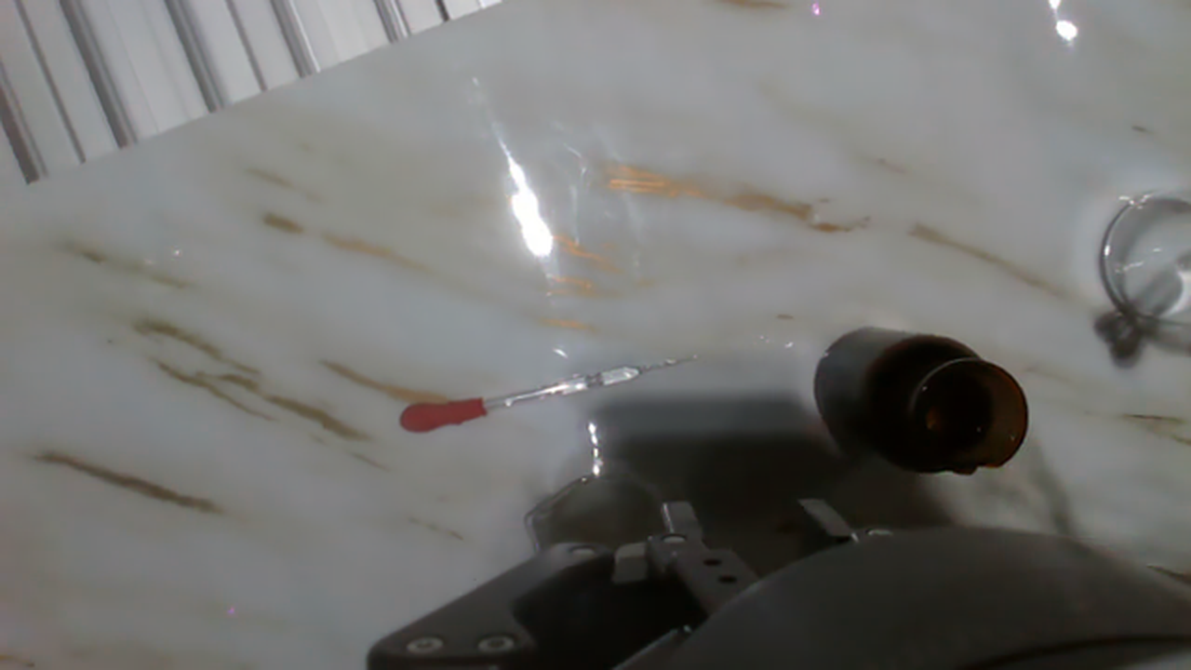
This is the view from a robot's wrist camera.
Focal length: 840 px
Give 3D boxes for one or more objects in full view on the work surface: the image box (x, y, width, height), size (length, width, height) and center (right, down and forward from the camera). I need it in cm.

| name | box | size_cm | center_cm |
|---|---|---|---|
| brown glass bottle | [815, 328, 212, 147] | [5.3, 5.1, 10.2] | [12.7, 2.7, 35.5] |

